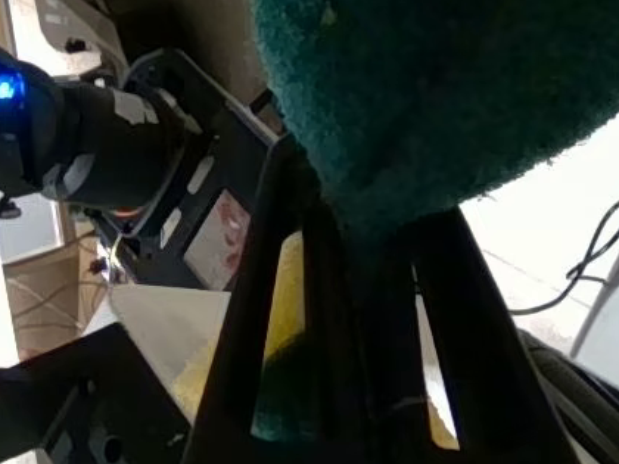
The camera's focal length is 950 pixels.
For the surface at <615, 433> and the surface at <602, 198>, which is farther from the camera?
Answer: Given the surface at <615, 433> and the surface at <602, 198>, the farther one from the lens is the surface at <602, 198>.
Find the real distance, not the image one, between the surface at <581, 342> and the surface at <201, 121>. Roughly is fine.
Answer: A straight line from the surface at <581, 342> to the surface at <201, 121> would be 30 inches long.
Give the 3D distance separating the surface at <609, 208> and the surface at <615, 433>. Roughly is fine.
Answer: From the surface at <609, 208> to the surface at <615, 433> it is 28 inches.
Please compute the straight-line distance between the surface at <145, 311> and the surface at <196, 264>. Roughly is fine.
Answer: The actual distance between the surface at <145, 311> and the surface at <196, 264> is close to 13 inches.
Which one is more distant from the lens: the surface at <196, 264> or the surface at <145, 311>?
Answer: Given the surface at <196, 264> and the surface at <145, 311>, the farther one from the lens is the surface at <196, 264>.
